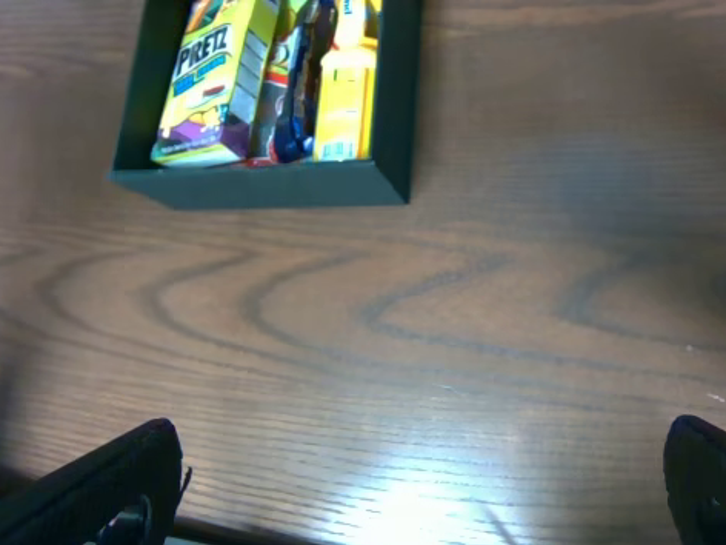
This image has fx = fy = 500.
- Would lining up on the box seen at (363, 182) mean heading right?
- No.
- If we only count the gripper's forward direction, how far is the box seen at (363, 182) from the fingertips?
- I'd say 10.3 in.
